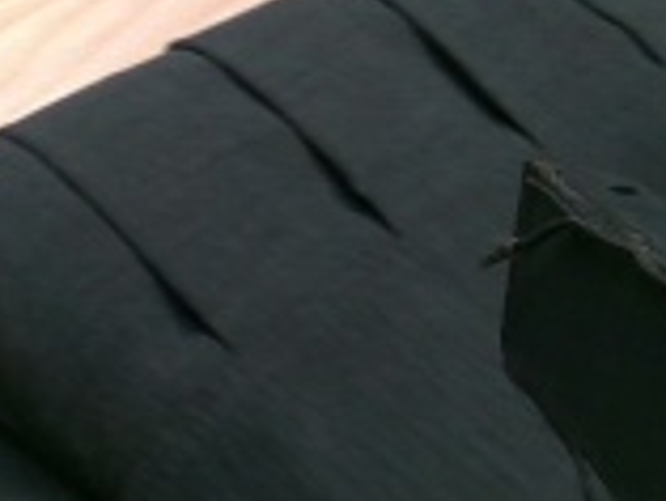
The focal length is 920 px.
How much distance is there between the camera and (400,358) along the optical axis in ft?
0.577

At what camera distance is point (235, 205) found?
7.22 inches

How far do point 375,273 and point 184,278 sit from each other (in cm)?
3.9

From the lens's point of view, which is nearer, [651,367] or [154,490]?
[651,367]

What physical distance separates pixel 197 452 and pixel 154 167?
6.0 centimetres

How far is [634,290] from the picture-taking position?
0.088m

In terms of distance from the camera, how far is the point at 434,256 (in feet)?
0.634

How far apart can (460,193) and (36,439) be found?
0.102m

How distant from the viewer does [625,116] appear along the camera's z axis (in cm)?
23.3

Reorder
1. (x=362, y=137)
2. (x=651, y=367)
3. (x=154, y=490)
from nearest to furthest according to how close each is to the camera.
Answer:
(x=651, y=367) → (x=154, y=490) → (x=362, y=137)

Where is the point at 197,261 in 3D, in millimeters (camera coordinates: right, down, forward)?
(-26, 2, 172)

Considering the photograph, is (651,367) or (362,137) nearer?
(651,367)

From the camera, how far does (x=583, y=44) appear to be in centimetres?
24.3

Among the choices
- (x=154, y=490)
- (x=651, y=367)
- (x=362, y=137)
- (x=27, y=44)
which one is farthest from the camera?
(x=27, y=44)

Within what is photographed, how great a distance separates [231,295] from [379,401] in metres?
0.032

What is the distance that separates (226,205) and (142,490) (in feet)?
0.191

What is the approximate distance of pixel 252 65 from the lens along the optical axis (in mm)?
207

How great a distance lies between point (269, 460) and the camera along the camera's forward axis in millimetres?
155

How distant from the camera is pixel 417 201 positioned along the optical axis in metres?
0.201

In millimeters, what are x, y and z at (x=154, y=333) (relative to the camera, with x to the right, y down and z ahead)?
(-32, 15, 162)

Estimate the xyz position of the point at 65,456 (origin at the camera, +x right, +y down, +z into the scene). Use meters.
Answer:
(-0.047, 0.036, 0.160)

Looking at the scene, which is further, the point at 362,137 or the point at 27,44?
the point at 27,44
